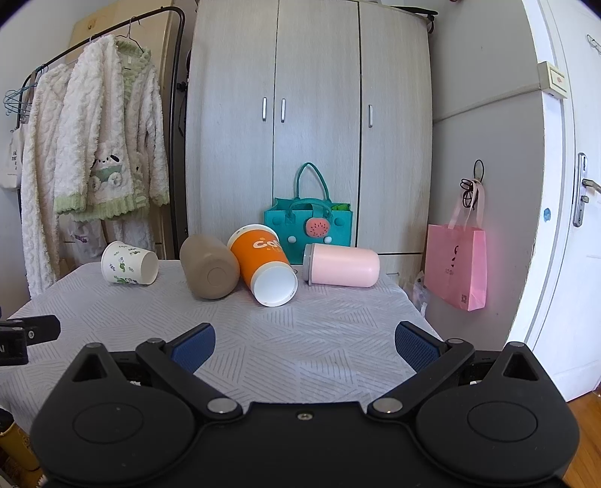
In a frame centered on the pink cup located at x=326, y=265 with image x pointing right, is the x coordinate of the white printed paper cup located at x=124, y=263 positive or negative?
[1] positive
[2] negative
[2] negative
If a detector's box for the pink cup located at x=326, y=265 landed squarely on the white printed paper cup located at x=124, y=263, is the box displaced to the right or left of where it belongs?
[1] left
[2] right
[1] left
